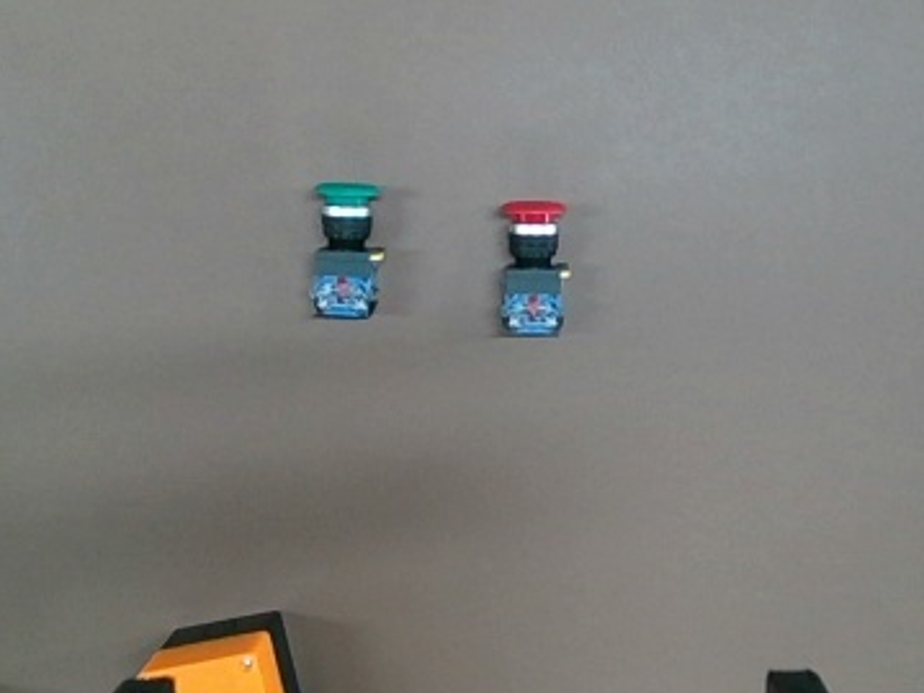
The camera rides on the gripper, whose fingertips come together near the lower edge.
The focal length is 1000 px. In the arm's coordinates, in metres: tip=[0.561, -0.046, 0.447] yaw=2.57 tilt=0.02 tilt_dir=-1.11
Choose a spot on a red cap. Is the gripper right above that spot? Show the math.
Red cap: at (523, 209)
Going straight down, the gripper lands at: (525, 346)
Offset right in the image ≈ 0.001 m
Offset up in the image ≈ 0.084 m
Image right, in the arm's axes = (cos(yaw), sin(yaw)) = (cos(2.57), sin(2.57)) = (-0.841, 0.541)
Image up, in the arm's axes = (-sin(yaw), cos(yaw)) = (-0.541, -0.841)
Move = offset right × image right + offset up × image up = 0.001 × (-0.841, 0.541) + 0.084 × (-0.541, -0.841) = (-0.046, -0.070) m
Goal = tip + move = (0.561, -0.046) + (-0.046, -0.070) = (0.515, -0.116) m
Length of the move = √((-0.046)² + (-0.070)²) = 0.084 m
Lined up (within 0.02 m)? 0.084 ≥ 0.02, so no
